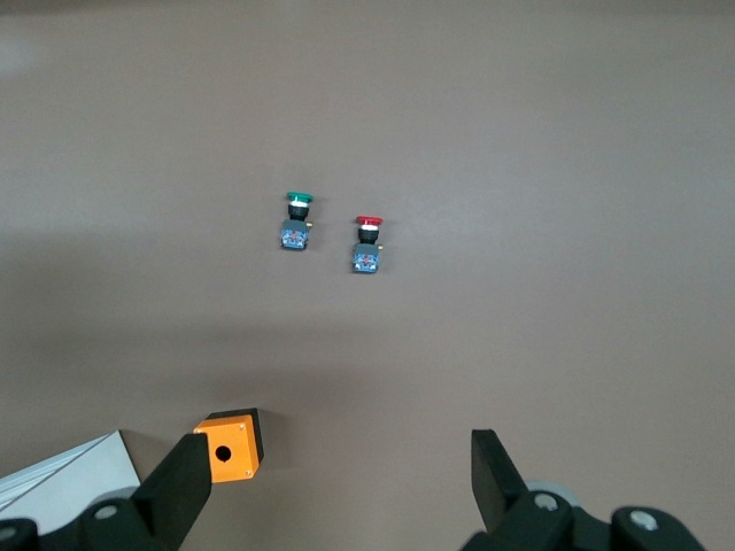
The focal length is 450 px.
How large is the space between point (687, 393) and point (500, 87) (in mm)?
527

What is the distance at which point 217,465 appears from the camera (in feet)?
1.97

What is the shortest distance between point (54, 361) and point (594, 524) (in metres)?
0.77

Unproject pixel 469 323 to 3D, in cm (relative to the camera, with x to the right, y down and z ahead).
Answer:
(14.5, 6.7, 65.1)

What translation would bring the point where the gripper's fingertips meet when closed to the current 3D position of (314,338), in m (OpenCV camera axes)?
(-0.072, 0.030, 0.491)

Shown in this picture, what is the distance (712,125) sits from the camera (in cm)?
63.2

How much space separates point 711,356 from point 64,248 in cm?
96.8

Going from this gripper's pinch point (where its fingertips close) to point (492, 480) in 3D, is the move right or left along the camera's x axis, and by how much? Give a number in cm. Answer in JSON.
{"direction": "right", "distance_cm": 4.5}

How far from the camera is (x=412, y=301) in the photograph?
0.65m

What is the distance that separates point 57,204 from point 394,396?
572 mm

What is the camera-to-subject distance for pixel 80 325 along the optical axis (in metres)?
0.66

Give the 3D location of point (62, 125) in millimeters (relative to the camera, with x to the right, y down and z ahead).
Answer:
(-451, -222, 645)

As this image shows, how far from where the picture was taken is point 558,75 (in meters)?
0.63

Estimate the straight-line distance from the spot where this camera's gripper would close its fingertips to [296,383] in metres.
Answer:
0.51

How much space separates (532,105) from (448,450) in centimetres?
52.0

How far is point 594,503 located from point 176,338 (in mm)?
672

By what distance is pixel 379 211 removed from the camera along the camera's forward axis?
0.65 m

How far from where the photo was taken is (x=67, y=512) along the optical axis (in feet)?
1.66

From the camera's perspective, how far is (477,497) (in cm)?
14.0

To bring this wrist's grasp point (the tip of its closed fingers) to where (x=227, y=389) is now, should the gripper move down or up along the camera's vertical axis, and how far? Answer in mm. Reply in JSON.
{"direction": "down", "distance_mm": 108}

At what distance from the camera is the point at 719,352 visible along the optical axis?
648 mm

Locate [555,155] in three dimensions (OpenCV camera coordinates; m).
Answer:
(0.267, -0.176, 0.638)
